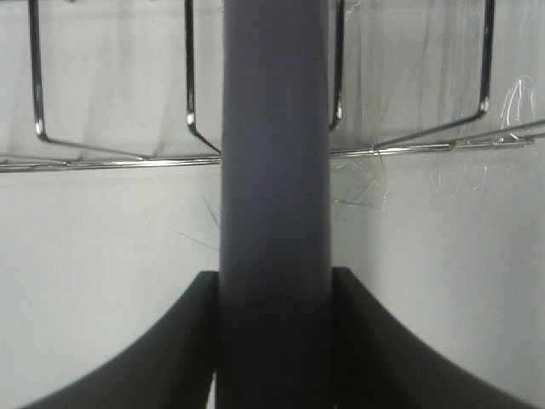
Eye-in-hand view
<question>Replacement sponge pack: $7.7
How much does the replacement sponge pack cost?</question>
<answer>$7.7</answer>
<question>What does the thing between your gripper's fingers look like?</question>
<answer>A long, dark grey bar</answer>
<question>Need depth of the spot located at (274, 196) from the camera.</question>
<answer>Maybe 9.9 cm.</answer>
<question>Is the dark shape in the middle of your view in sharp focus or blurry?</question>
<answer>Blurry</answer>
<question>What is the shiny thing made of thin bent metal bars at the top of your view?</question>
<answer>A wire rack</answer>
